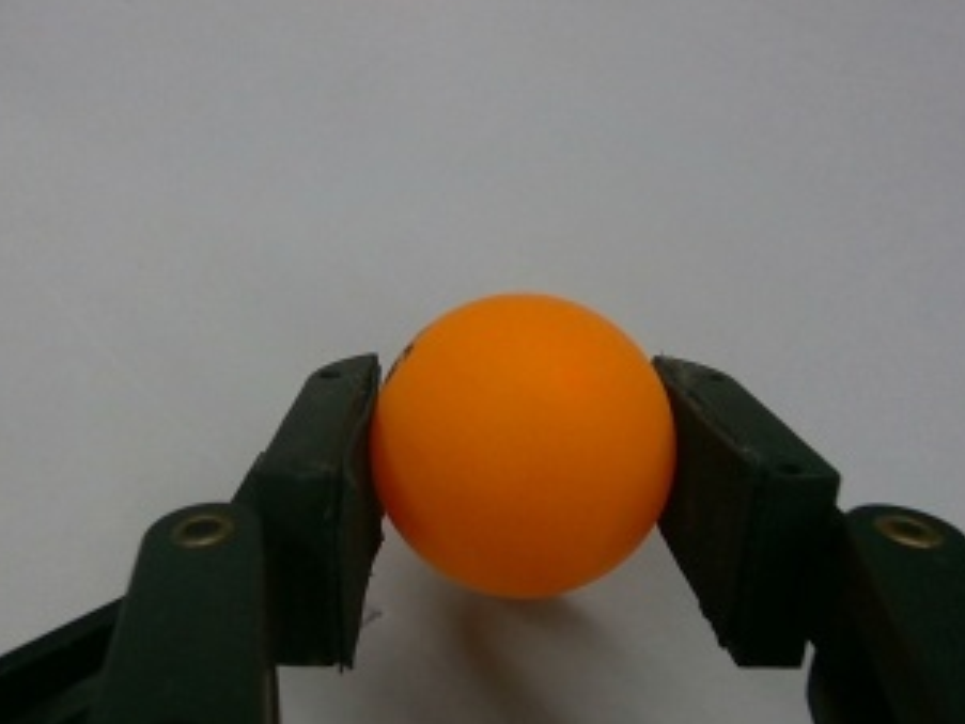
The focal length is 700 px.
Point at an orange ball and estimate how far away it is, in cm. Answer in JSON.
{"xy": [520, 437], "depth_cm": 7.2}
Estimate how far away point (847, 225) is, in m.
0.184
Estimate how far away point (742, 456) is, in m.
0.071
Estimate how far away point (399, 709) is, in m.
0.112
